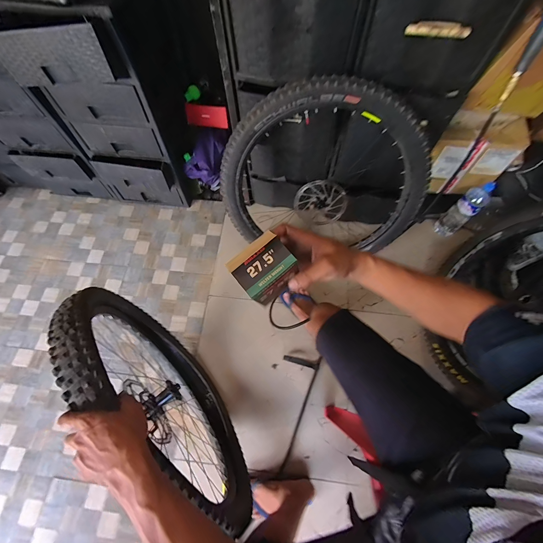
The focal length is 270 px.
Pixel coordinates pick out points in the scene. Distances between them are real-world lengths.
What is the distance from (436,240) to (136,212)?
1.438 meters

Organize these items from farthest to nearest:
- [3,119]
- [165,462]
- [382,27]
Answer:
[3,119] → [382,27] → [165,462]

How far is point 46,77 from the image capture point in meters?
0.774

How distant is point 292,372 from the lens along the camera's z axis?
1037mm

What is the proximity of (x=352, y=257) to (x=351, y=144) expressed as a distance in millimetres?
658

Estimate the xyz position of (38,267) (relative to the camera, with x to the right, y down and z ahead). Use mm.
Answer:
(-1040, -19, 1209)

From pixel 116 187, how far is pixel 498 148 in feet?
4.988

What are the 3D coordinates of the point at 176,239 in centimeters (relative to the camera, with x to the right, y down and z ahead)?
(-44.3, -14.9, 126.4)

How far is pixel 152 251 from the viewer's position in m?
1.243

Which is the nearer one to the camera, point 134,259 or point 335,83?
point 335,83

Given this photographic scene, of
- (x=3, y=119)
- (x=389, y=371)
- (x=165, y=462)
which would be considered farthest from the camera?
(x=3, y=119)

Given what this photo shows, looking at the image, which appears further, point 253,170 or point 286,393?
point 253,170

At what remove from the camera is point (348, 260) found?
0.403 meters

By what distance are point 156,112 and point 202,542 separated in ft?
3.645

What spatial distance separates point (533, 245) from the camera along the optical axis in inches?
40.82

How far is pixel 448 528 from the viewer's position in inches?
9.55

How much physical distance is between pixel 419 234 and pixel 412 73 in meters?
0.762

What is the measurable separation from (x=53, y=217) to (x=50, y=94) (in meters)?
0.650

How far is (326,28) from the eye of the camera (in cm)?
65.3

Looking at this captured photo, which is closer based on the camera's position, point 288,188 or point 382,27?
point 382,27

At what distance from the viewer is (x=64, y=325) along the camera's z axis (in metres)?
0.500

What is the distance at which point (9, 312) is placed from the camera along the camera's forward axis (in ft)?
3.729

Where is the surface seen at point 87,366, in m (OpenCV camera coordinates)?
(-0.300, 0.154, 0.442)
